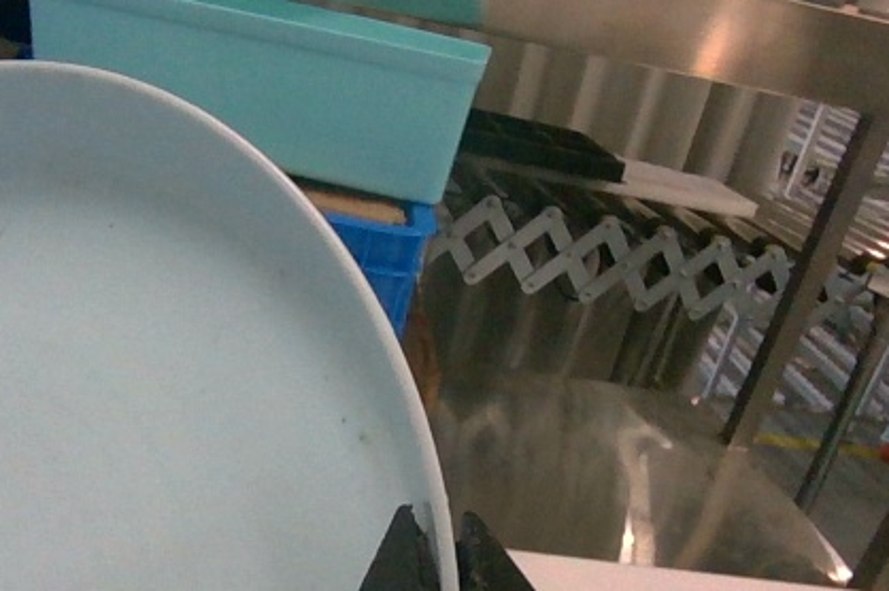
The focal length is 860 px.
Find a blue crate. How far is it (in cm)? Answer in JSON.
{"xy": [388, 251], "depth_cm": 55.5}
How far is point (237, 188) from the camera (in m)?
0.118
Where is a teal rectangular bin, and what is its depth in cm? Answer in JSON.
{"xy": [354, 103], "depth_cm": 58.0}
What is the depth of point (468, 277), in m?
1.460
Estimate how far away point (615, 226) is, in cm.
151.2
